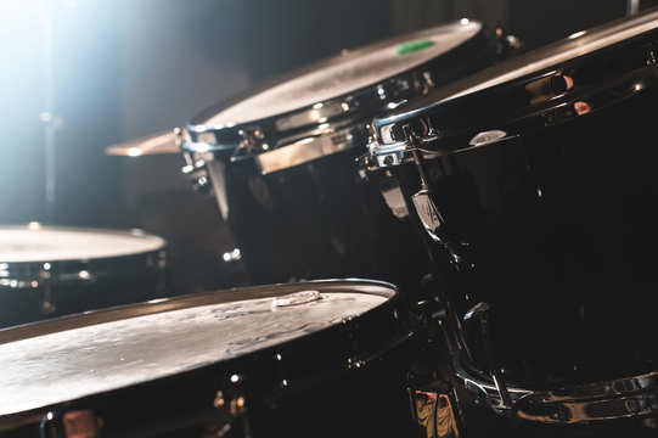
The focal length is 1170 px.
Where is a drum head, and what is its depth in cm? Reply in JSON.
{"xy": [346, 74], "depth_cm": 127.5}
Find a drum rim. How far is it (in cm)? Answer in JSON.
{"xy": [339, 122], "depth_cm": 105.8}
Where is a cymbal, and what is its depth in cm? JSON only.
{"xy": [146, 145], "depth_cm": 142.2}
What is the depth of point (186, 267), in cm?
185.6
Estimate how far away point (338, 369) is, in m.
0.746
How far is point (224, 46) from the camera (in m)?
1.912
